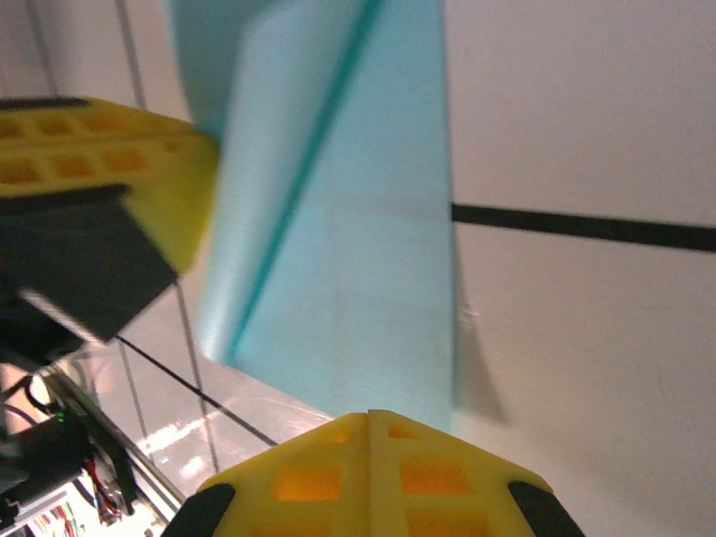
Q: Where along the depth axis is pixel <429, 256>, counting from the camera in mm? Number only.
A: 98
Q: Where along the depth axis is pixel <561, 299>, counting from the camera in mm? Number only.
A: 81
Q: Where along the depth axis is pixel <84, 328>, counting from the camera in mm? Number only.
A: 122
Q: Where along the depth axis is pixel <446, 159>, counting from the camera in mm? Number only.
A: 88
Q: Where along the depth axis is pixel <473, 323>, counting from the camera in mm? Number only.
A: 95
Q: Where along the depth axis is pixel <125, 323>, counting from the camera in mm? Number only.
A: 131
